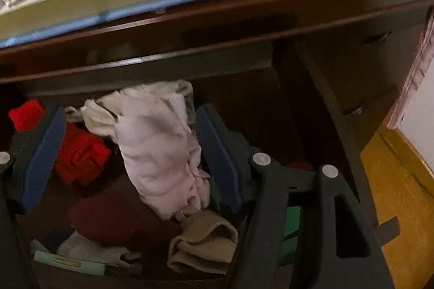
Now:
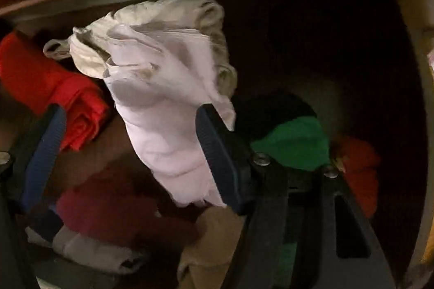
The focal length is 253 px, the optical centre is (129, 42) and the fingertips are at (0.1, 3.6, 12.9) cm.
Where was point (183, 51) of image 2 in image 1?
[170, 105]
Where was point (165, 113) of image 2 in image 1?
[154, 146]
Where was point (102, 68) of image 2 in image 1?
[107, 128]
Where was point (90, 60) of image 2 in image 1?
[99, 121]
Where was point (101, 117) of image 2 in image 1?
[105, 160]
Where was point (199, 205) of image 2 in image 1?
[179, 217]
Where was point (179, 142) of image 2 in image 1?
[164, 164]
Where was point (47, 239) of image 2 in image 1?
[52, 250]
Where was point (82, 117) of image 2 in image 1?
[90, 158]
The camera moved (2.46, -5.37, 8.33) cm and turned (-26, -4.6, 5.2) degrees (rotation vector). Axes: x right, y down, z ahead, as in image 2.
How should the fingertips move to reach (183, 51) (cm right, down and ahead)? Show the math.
Same point in image 1: (170, 105)
Lens distortion: small
With the camera's turn undone = (170, 105) rotated by (26, 4.6, -5.2) degrees = (192, -17)
Disparity in y = -17 - 51 = -68 px
Pixels from centre = -17 - 42 = -59 px
Depth = (focal length * move down - pixels from centre * move ahead) / disparity = (253 * (-5.37) - (-59) * 8.33) / (-68) = (-1358.61 - (-491.47)) / (-68) = -867.14 / (-68) = 12.8 cm
Right of the camera = (x - centre x) * depth / focal length = (183 - 129) * 12.8 / 253 = 2.7 cm
Down from the camera = (y - centre y) * depth / focal length = (51 - 42) * 12.8 / 253 = 0.5 cm
From the fingertips = (right, down, depth) - fingertips = (2.7, 0.5, 12.8) - (0.1, 3.6, 12.9) = (2.6, -3.1, -0.1) cm
Between the fingers? no
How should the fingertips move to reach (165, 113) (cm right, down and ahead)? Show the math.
Same point in image 1: (154, 146)
Lens distortion: small
With the camera's turn undone = (154, 146) rotated by (26, 4.6, -5.2) degrees = (176, 23)
Disparity in y = 23 - 113 = -90 px
Pixels from centre = 23 - 42 = -19 px
Depth = (focal length * move down - pixels from centre * move ahead) / disparity = (253 * (-5.37) - (-19) * 8.33) / (-90) = (-1358.61 - (-158.27)) / (-90) = -1200.34 / (-90) = 13.3 cm
Right of the camera ~ 2.0 cm
Down from the camera ~ 3.9 cm
From the fingertips = (right, down, depth) - fingertips = (2.0, 3.9, 13.3) - (0.1, 3.6, 12.9) = (1.9, 0.3, 0.4) cm
Between the fingers? yes
